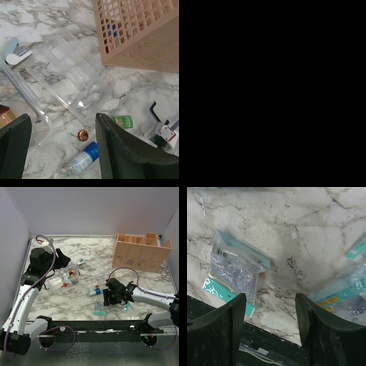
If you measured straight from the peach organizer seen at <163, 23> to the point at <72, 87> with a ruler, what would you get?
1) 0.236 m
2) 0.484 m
1) 0.236 m
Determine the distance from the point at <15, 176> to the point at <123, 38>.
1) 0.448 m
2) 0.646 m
1) 0.448 m
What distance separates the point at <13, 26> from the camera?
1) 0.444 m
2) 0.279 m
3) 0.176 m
1) 0.444 m
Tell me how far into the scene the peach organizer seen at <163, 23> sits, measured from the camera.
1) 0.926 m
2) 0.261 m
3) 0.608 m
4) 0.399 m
4) 0.399 m
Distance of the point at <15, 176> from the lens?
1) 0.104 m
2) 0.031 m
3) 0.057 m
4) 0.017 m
1) 0.104 m
